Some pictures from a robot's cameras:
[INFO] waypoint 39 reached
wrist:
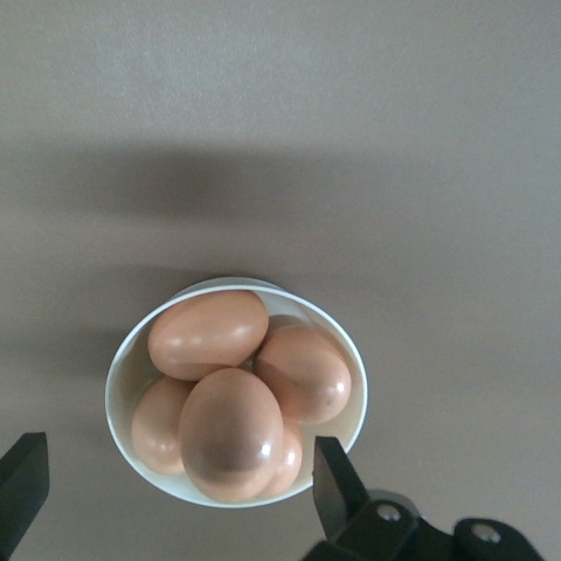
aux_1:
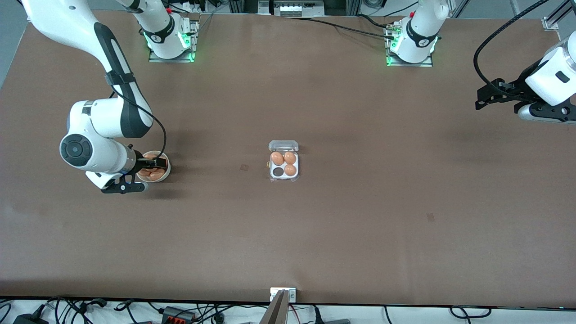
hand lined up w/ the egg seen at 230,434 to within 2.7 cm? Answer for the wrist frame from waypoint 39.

Yes

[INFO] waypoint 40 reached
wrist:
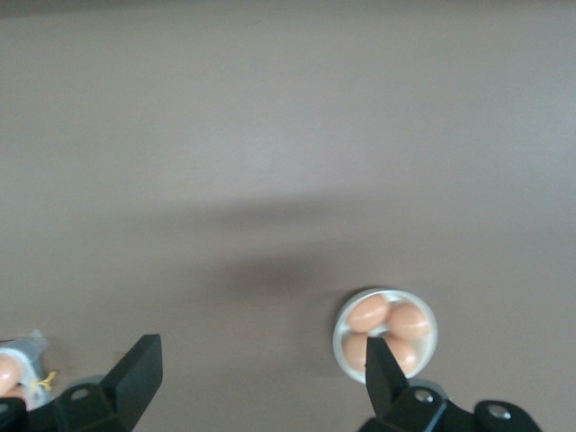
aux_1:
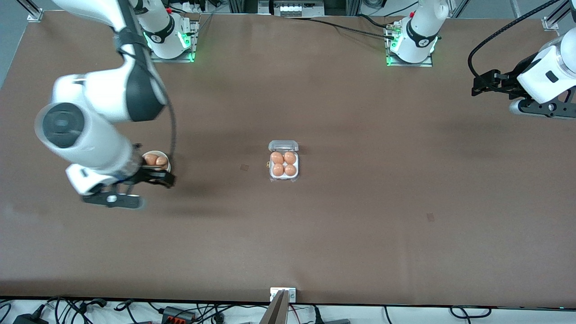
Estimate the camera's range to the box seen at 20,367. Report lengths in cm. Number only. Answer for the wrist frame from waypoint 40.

40.8

